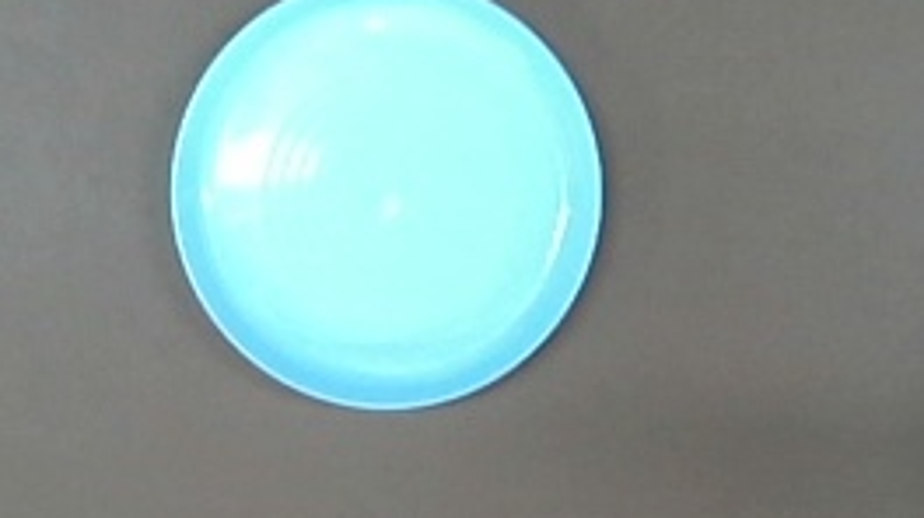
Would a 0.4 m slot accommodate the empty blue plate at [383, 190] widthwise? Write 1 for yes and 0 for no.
1
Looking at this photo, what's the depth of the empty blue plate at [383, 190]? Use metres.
approximately 0.594 m
